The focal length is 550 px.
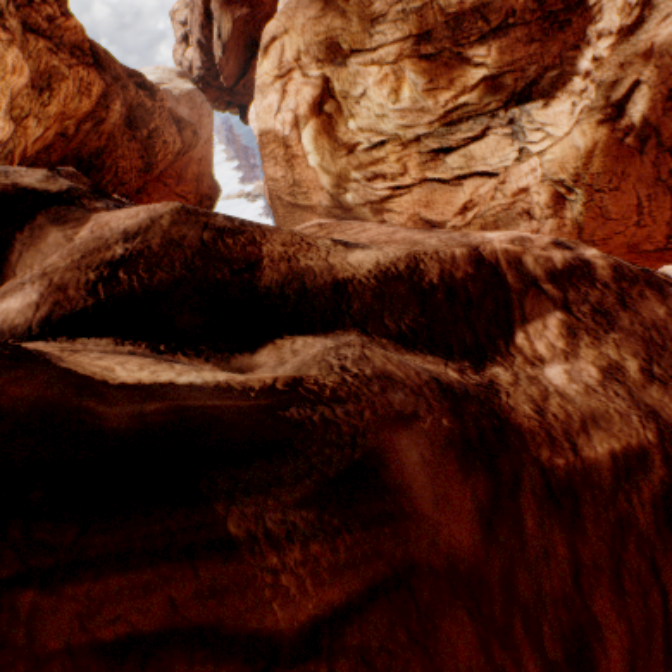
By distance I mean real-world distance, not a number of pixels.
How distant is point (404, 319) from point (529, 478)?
197cm

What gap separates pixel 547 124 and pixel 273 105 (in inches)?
514

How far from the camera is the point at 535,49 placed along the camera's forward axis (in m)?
22.7

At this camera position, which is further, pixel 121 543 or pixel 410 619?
pixel 410 619

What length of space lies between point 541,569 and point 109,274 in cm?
452

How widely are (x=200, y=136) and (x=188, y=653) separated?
46.6 m

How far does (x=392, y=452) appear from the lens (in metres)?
3.93

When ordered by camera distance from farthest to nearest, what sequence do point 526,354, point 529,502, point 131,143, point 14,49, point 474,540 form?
point 131,143
point 14,49
point 526,354
point 529,502
point 474,540

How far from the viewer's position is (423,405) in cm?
442

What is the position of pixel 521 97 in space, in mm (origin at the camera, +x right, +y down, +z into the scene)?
(7849, -10231, 23524)

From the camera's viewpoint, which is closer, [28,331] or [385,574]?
[385,574]

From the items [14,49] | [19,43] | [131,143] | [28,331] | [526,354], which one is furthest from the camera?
[131,143]

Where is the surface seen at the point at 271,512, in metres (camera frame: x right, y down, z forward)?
(-0.38, 1.01, 3.22)

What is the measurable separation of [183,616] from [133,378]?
5.04 feet

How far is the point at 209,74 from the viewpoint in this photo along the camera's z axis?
48.5 metres

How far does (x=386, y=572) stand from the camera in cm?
340

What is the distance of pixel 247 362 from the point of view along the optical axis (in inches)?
205

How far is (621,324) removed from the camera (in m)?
6.39

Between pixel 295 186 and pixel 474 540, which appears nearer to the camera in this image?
pixel 474 540

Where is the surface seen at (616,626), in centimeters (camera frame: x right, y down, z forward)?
(211, 219, 437)

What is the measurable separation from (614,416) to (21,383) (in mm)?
4956

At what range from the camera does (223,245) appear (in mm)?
5731

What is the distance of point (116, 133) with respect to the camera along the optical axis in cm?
3472
